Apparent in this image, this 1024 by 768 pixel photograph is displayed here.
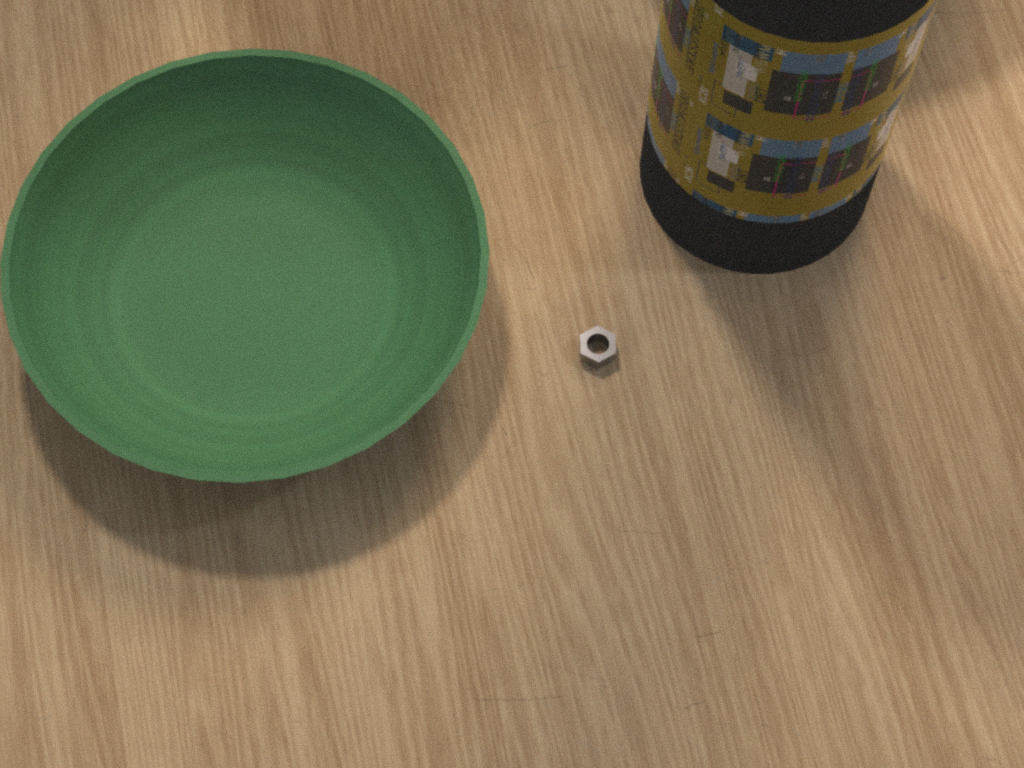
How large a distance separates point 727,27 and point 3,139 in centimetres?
30.1

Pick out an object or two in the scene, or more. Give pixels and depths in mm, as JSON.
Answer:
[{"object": "bowl", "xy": [244, 265], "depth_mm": 765}]

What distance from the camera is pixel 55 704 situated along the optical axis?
701mm

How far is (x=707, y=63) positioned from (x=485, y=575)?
0.193m

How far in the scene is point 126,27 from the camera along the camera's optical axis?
2.662 feet

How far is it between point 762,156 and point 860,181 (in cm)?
5.4

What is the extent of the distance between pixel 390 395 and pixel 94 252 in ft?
0.411

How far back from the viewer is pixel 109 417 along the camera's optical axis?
72.1cm

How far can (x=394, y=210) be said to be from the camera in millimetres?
767

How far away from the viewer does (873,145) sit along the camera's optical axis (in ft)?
2.326

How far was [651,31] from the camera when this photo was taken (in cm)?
81.4

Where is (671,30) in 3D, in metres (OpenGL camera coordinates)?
(0.052, 0.116, -0.678)

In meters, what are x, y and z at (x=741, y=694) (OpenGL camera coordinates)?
(0.078, -0.106, -0.706)

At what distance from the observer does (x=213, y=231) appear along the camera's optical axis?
2.529ft

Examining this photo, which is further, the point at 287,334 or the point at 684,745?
the point at 287,334

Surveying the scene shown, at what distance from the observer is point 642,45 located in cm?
81.1

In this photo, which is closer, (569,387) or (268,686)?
(268,686)

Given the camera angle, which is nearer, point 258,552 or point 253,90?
point 258,552
